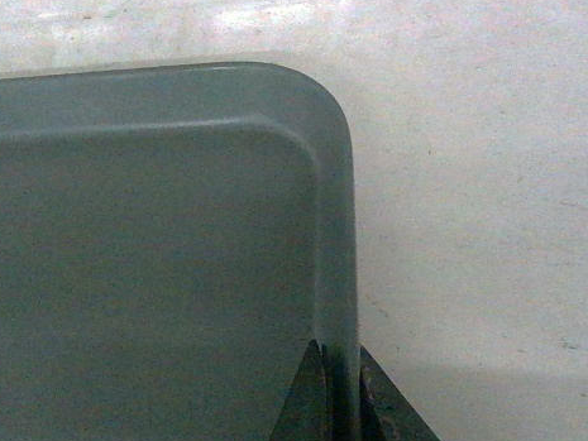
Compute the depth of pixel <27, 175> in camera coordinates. Around 0.154 m.
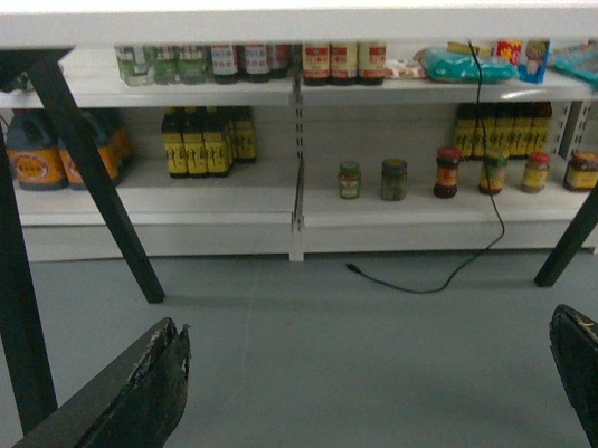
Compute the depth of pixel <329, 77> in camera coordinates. Around 1.144 m.
